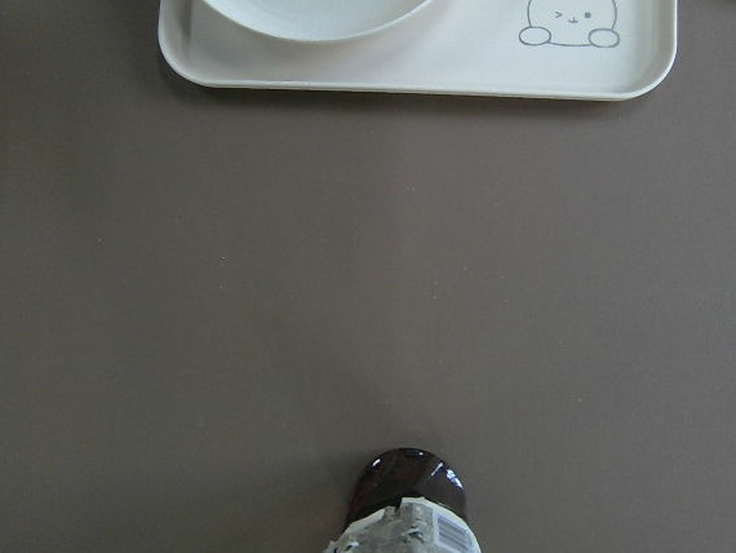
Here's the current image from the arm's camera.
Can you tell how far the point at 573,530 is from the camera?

Somewhere near 33.5 centimeters.

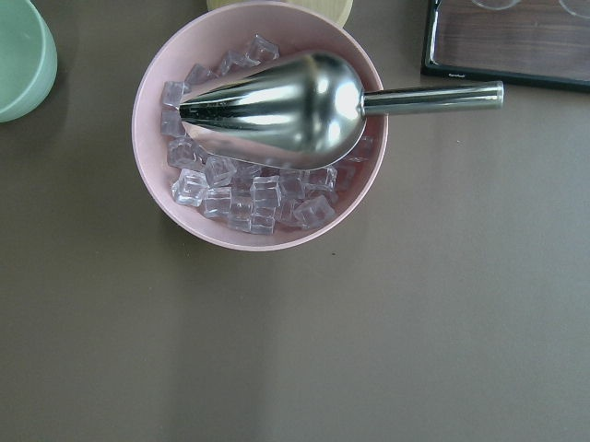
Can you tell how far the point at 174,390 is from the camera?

Somewhere near 40.3 centimeters.

